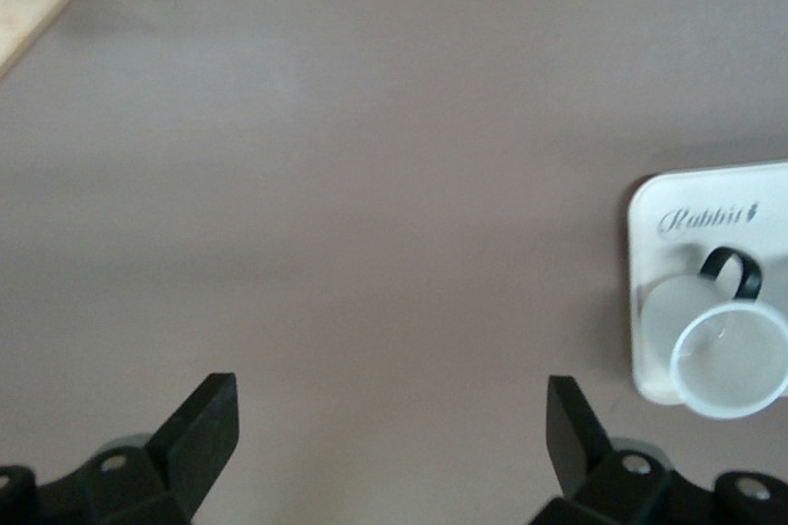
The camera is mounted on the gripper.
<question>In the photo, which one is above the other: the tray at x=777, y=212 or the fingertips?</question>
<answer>The tray at x=777, y=212</answer>
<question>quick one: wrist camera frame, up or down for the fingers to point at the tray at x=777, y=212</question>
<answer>Up</answer>
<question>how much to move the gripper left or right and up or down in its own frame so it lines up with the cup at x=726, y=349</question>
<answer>11.2 inches to the right and 3.8 inches down</answer>
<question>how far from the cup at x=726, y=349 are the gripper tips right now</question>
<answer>16.9 inches</answer>
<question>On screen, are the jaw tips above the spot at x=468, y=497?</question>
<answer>Yes</answer>
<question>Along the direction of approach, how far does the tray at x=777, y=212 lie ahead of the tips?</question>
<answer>11.9 inches</answer>
